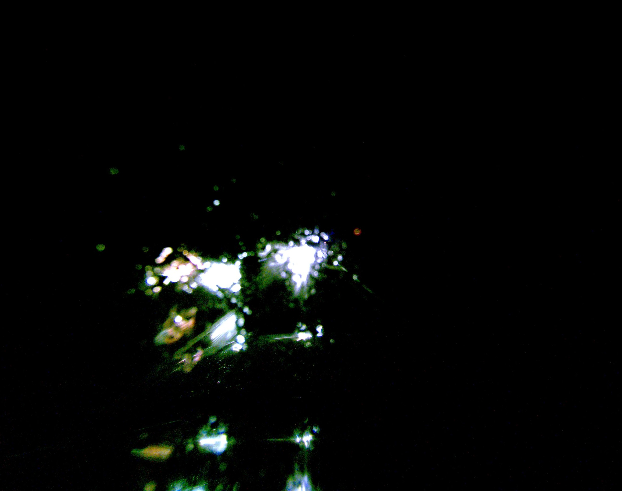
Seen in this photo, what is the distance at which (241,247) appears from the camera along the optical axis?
9.47 meters

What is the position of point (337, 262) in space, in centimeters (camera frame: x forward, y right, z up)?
(2028, 191, -162)

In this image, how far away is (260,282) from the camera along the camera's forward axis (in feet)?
31.1

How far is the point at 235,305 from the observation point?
6.01 meters

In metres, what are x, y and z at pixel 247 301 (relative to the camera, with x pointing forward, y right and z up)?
(6.74, -1.98, -1.65)

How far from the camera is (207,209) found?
5384 centimetres

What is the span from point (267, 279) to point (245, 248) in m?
1.63

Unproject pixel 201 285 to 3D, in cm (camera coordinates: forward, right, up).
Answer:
(735, -360, -129)

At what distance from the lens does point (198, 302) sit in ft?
23.4

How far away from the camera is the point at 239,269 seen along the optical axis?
7.89m

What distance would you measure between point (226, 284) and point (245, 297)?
116 cm

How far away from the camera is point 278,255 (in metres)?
35.2

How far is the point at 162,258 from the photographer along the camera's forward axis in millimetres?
42366

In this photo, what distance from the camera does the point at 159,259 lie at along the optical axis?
39.6m
